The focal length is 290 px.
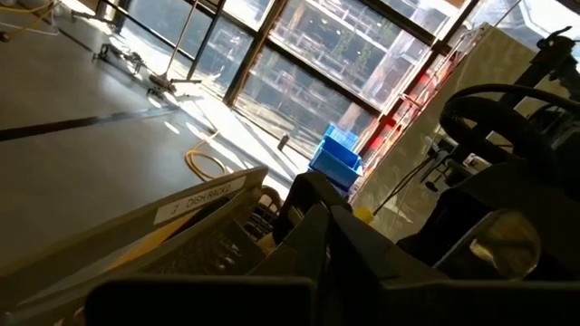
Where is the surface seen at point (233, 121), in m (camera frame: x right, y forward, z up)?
(-0.536, 2.663, 0.398)

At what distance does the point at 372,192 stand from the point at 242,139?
1133mm

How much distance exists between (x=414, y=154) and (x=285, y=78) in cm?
148.7

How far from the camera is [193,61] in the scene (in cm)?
265.8

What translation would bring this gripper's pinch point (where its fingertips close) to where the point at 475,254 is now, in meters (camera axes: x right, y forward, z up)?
(0.063, 0.006, -0.016)

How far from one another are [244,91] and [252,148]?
805mm

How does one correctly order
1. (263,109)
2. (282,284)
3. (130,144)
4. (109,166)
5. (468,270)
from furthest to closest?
(263,109) > (130,144) > (109,166) > (468,270) > (282,284)

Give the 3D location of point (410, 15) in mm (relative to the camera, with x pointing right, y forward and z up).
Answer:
(1055, 2588, 1334)

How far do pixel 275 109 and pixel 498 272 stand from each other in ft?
9.680

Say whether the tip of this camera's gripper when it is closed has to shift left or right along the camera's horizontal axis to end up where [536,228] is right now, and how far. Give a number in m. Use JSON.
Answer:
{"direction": "right", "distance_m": 0.076}

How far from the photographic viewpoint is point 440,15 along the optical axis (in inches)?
97.75

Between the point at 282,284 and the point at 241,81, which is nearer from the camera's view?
the point at 282,284

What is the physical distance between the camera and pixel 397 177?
2.054 meters

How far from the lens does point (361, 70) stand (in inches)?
108.99

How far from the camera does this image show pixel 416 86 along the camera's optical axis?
253.8 cm

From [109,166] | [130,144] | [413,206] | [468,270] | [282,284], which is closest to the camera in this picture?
[282,284]

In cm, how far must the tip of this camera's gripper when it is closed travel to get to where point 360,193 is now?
208.5

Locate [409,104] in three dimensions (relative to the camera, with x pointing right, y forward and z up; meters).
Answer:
(0.951, 2.381, 0.497)

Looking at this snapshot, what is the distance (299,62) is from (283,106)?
45.6cm

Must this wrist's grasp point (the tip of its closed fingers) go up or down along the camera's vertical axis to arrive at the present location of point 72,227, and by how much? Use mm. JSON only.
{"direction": "down", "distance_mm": 191}

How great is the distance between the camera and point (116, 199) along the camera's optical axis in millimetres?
1187

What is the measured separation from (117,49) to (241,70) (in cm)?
103.4

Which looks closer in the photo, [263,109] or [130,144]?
[130,144]

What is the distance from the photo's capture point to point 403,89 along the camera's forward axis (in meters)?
2.611

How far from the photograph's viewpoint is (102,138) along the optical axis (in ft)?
4.759

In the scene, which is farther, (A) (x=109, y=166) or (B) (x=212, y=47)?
(B) (x=212, y=47)

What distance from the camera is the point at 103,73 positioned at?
1.987 metres
